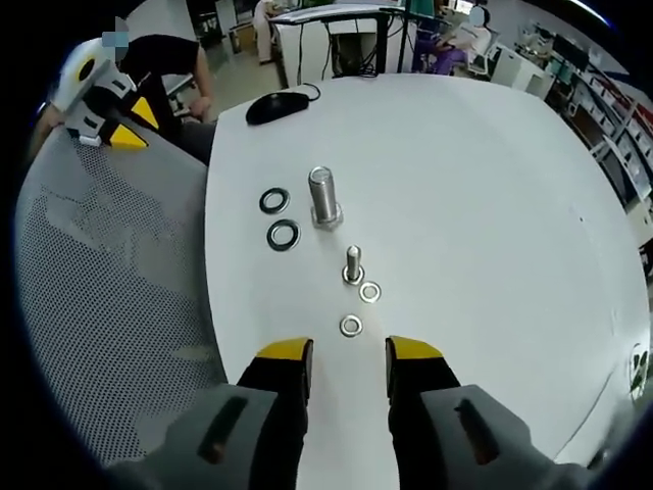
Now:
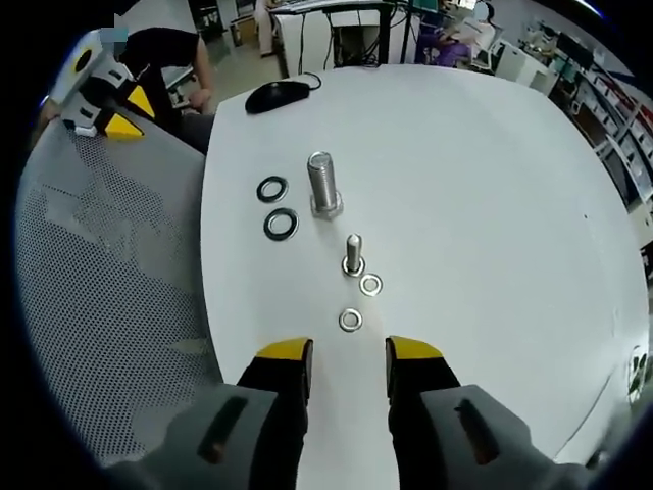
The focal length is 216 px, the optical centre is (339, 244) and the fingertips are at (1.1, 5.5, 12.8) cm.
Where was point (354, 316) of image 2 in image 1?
[355, 322]
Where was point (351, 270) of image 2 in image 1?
[351, 278]
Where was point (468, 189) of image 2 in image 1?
[464, 198]
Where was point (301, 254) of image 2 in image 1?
[302, 263]
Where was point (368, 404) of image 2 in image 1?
[368, 405]
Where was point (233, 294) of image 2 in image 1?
[237, 301]
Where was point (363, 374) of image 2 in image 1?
[363, 376]
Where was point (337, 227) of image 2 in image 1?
[337, 237]
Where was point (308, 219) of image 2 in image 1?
[310, 230]
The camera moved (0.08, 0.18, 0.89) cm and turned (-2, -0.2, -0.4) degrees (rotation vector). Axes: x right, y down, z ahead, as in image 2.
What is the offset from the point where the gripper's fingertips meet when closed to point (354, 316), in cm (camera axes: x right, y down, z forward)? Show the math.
In image 1: (355, 322)
Lens distortion: small
With the camera's turn undone = (355, 322) rotated by (2, 0.2, 0.4) degrees = (355, 314)
Disparity in y = 314 - 316 = -2 px, too small to triangulate
Depth by eye ~ 16.8 cm
Right of the camera ~ 1.3 cm
Down from the camera ~ 5.8 cm
Offset = (right, down, depth) - fingertips = (1.3, 5.8, 16.8) - (1.1, 5.5, 12.8) = (0.2, 0.3, 4.0) cm
If I closed now, would that point be between the fingertips? no
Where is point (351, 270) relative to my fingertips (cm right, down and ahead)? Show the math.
In image 1: (351, 278)
Lens distortion: small
With the camera's turn undone = (351, 278) rotated by (2, 0.2, 0.4) degrees = (351, 270)
Disparity in x = 351 - 351 = 0 px, too small to triangulate
Depth by eye ~ 17.6 cm
Right of the camera = (x - centre x) * depth / focal length = (351 - 339) * 17.6 / 216 = 1.0 cm
Down from the camera = (y - centre y) * depth / focal length = (270 - 244) * 17.6 / 216 = 2.1 cm
Offset = (right, down, depth) - fingertips = (1.0, 2.1, 17.6) - (1.1, 5.5, 12.8) = (-0.1, -3.4, 4.8) cm
If I closed now, would that point be between the fingertips? no
